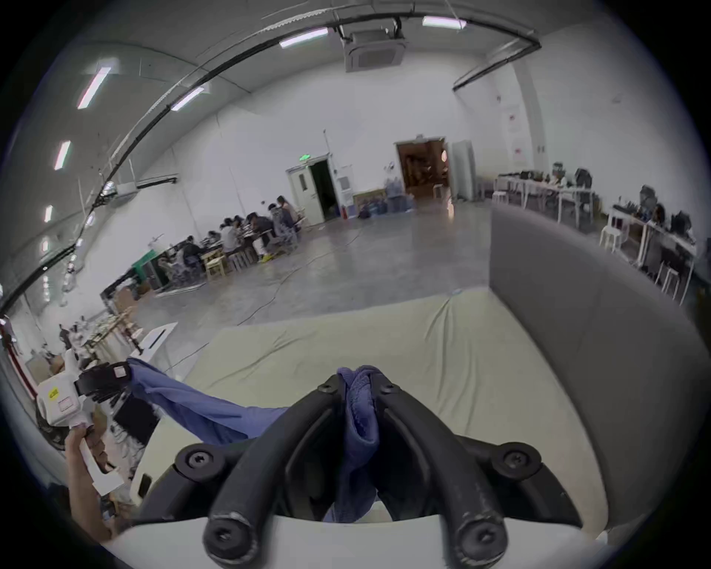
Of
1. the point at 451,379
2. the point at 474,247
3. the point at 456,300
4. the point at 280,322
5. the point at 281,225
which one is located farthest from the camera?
the point at 281,225

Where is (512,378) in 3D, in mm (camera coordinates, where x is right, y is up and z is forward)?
(610, -362, 614)

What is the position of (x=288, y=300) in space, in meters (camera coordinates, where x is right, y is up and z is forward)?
(-0.883, -0.206, 2.677)

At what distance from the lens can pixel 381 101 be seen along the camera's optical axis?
15.658 feet

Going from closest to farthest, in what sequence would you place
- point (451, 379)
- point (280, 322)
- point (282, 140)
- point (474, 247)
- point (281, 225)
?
point (451, 379) < point (280, 322) < point (474, 247) < point (281, 225) < point (282, 140)

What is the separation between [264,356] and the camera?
1075mm

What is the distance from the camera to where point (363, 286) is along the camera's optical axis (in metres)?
2.547

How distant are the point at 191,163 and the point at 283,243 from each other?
583.2cm

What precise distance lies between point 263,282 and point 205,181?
5.947 meters

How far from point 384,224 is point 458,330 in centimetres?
440.0

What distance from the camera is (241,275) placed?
4188 millimetres

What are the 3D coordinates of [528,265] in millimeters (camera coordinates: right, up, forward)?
(730, 81, 690)

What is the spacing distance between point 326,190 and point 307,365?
6.820 m

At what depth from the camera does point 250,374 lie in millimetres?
974

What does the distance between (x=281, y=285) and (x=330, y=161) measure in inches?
183.36

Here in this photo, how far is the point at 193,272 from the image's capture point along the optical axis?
4950 millimetres

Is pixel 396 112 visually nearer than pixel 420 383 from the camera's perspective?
No

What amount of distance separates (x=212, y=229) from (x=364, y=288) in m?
7.477

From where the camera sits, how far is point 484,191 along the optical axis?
17.654ft

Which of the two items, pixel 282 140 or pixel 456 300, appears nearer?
pixel 456 300

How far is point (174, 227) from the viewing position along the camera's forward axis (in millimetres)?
6653

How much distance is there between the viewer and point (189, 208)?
6339 millimetres

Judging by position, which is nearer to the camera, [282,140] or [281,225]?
[281,225]
